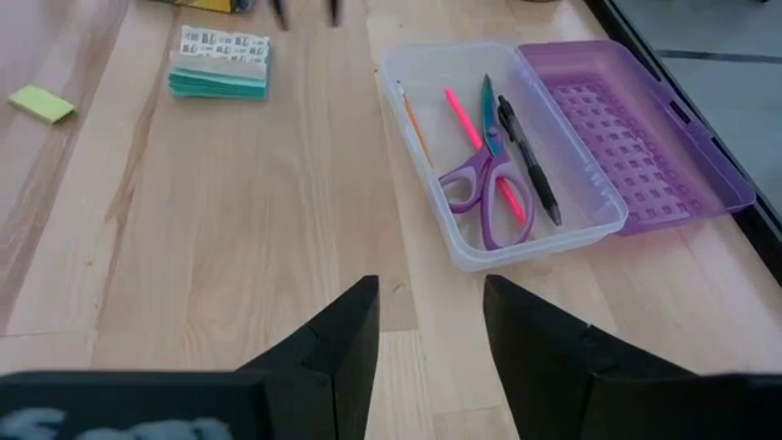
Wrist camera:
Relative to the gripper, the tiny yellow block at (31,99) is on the left.
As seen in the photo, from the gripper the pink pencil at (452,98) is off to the right.
